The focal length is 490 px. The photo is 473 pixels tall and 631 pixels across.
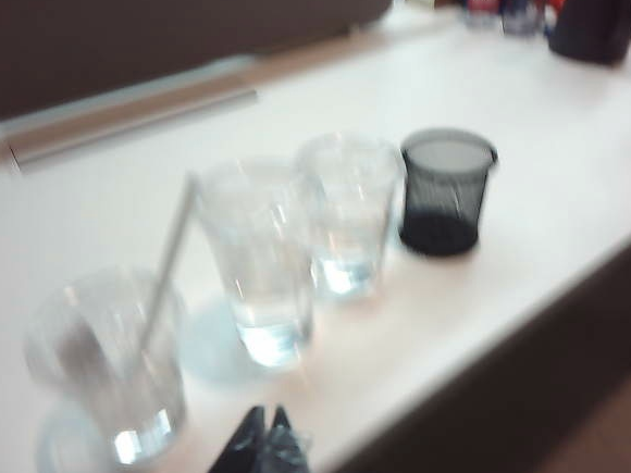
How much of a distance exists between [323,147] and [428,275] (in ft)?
0.543

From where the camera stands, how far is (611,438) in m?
1.138

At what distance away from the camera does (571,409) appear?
1.201 metres

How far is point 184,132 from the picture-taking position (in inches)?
29.36

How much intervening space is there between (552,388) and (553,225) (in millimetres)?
869

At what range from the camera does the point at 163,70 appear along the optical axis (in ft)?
2.826

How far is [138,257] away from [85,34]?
0.437 m

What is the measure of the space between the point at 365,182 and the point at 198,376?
0.691 feet

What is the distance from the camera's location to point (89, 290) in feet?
1.090

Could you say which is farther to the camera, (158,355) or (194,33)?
(194,33)

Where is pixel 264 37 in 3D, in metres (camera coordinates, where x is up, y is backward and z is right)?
(0.379, -0.936, -0.096)

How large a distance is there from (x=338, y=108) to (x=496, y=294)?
1.435ft

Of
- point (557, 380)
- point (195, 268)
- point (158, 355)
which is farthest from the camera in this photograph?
point (557, 380)

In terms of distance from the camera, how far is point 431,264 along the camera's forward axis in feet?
1.647

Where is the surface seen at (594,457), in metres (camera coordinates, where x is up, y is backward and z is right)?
(-0.491, -1.107, 0.620)

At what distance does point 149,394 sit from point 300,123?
1.714 feet

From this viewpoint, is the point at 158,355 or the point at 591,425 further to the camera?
the point at 591,425

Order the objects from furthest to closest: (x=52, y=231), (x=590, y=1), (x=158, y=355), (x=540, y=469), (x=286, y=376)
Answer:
1. (x=540, y=469)
2. (x=590, y=1)
3. (x=52, y=231)
4. (x=286, y=376)
5. (x=158, y=355)

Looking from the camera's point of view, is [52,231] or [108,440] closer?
[108,440]

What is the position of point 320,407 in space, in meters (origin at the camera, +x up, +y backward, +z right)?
(-0.132, -0.383, 0.004)

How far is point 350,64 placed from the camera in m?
0.937

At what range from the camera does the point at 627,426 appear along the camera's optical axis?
45.58 inches

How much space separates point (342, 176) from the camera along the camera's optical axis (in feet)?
1.343
